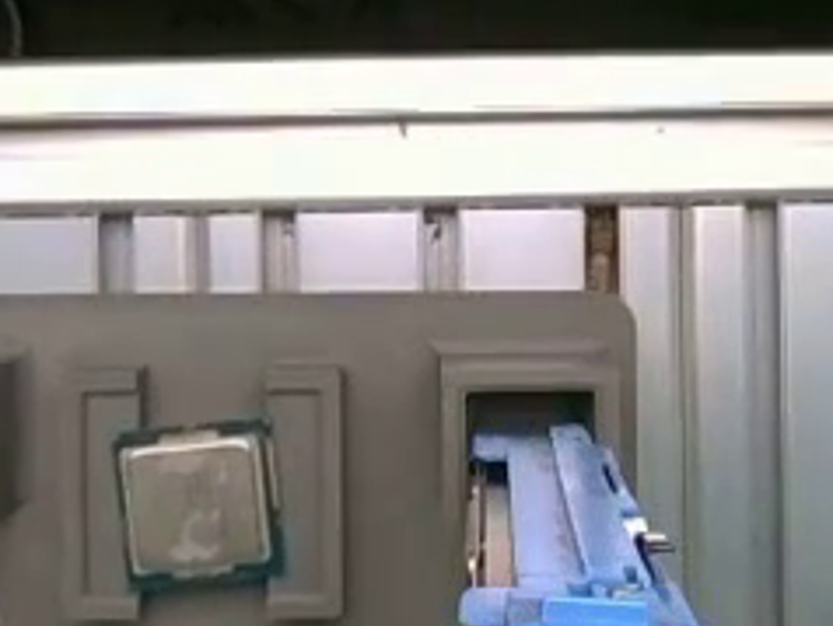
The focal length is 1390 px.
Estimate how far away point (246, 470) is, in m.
0.321
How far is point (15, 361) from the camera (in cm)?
32.6
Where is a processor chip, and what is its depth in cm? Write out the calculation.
Pixel: (197, 491)
Opposite edges: (191, 427), (205, 583)
Apparent size = sqrt((205 - 191)^2 + (583 - 427)^2) = 157 px
Actual size ≈ 3.7 cm
Distance from the camera = focal length * actual size / apparent size = 1390 * 3.7 / 157 = 32.8 cm
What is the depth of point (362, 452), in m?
0.332
